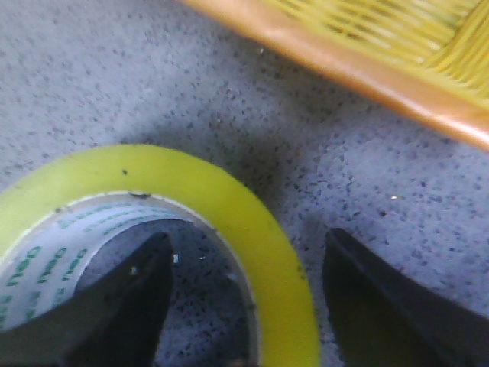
fingertips to the yellow basket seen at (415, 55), full move in tool frame pls
A rough figure will do. 7 cm to the right, then 6 cm up, then 6 cm forward
